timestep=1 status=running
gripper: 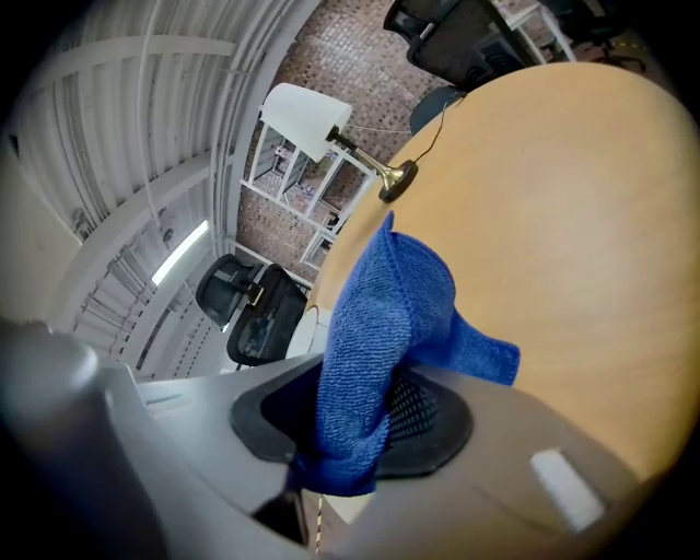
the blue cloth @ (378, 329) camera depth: 73 mm
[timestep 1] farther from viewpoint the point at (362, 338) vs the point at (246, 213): The point at (246, 213)
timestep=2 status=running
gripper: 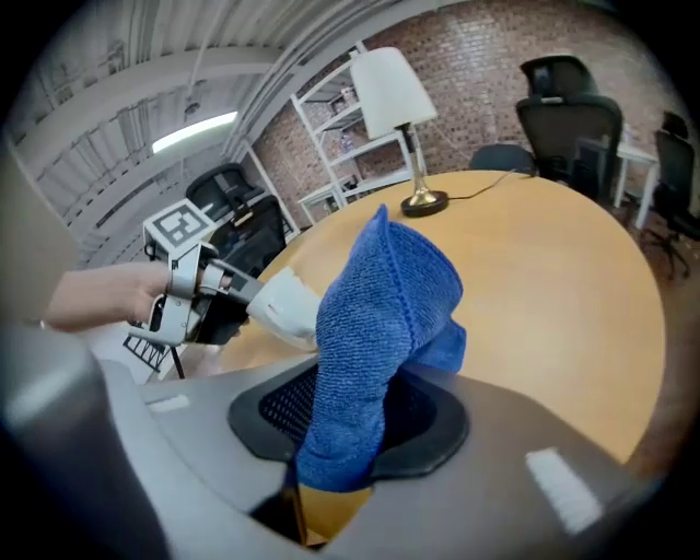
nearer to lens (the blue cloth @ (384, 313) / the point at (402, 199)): The blue cloth @ (384, 313)
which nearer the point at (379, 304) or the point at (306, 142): The point at (379, 304)
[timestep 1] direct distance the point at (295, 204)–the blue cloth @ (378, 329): 2852 mm
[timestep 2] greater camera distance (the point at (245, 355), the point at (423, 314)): The point at (245, 355)
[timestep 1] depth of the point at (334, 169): 1508 mm
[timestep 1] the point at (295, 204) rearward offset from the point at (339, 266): 1990 mm
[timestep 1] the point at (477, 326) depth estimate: 107 mm
